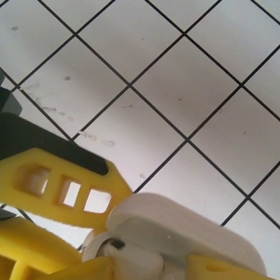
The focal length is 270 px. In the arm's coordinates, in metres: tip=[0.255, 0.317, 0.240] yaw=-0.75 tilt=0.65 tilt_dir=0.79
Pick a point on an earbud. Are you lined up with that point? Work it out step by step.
Earbud: pixel (137, 266)
Going straight down, the gripper lands at: (149, 269)
Offset right in the picture ~ -0.004 m
Offset up in the picture ~ 0.003 m
Picture right, in the arm's axes = (cos(yaw), sin(yaw)) = (cos(-0.75), sin(-0.75)) = (0.732, -0.682)
Picture up, in the arm's axes = (-sin(yaw), cos(yaw)) = (0.682, 0.732)
Move = offset right * picture right + offset up * picture up = -0.004 * (0.732, -0.682) + 0.003 * (0.682, 0.732) = (-0.001, 0.005) m
Target = tip + move = (0.255, 0.317) + (-0.001, 0.005) = (0.254, 0.322) m
Length of the move = sqrt((-0.001)**2 + 0.005**2) = 0.005 m
Lined up (within 0.02 m)? 0.005 < 0.02, so yes
